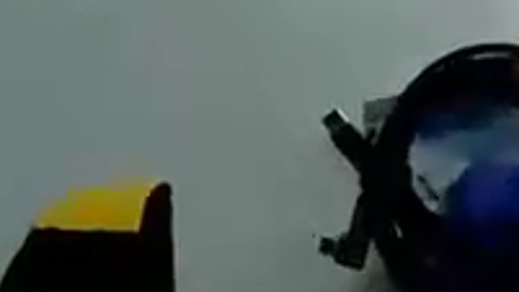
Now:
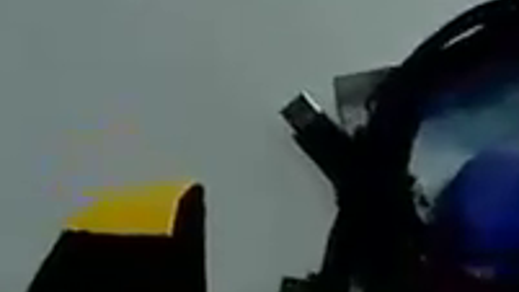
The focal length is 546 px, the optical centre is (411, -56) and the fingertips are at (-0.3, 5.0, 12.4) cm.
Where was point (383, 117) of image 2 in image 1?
[389, 132]
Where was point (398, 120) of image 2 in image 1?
[401, 134]
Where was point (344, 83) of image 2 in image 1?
[372, 106]
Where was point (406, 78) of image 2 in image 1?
[404, 105]
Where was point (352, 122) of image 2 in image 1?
[376, 133]
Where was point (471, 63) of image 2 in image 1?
[451, 96]
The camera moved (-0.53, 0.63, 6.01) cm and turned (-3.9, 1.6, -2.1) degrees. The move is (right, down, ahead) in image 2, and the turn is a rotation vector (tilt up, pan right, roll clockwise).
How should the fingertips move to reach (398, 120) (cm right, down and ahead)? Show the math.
Match in image 1: (401, 134)
Lens distortion: too large to triangulate
Estimated depth ≈ 13.7 cm
Right of the camera ≈ -0.3 cm
Down from the camera ≈ 4.6 cm
Offset = (right, down, depth) − fingertips = (-0.3, 4.6, 13.7) − (-0.3, 5.0, 12.4) = (0.0, -0.4, 1.3) cm
Is that point where the fingertips would close? maybe
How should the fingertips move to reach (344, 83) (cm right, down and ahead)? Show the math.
Match in image 1: (372, 106)
Lens distortion: small
With the camera's turn undone = (372, 106) rotated by (3.9, -1.6, 2.1) degrees = (352, 65)
Parallax in y = 65 − 83 = -18 px
Pixels from centre = 65 − (-56) = 121 px
Depth = (focal length × move down − pixels from centre × move ahead) ÷ parallax = (546 × 0.63 − 121 × 6.01) ÷ (-18) = (343.98 − 727.21) ÷ (-18) = -383.23 ÷ (-18) = 21.3 cm
Right of the camera ≈ -2.7 cm
Down from the camera ≈ 5.6 cm
Offset = (right, down, depth) − fingertips = (-2.7, 5.6, 21.3) − (-0.3, 5.0, 12.4) = (-2.4, 0.6, 8.9) cm
Is that point where the fingertips would close? no
